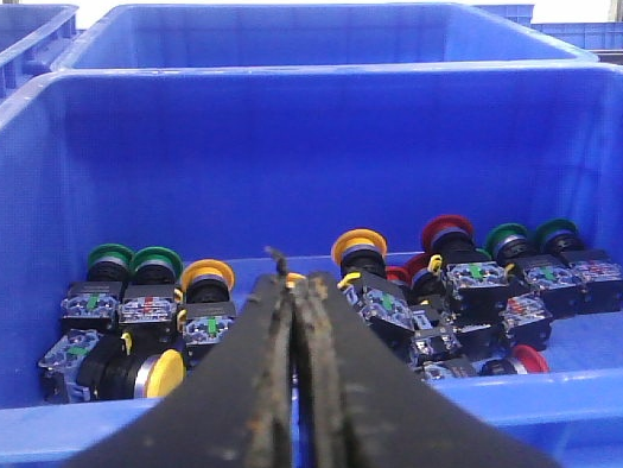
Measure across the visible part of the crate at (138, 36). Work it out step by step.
Real span ~ 43.0 cm
Opposite edges: (80, 37), (529, 32)
Span in pixels = sqrt((529 - 80)**2 + (37 - 32)**2) = 449 px
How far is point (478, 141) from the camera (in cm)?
45.3
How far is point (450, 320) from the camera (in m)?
0.383
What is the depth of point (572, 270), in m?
0.426
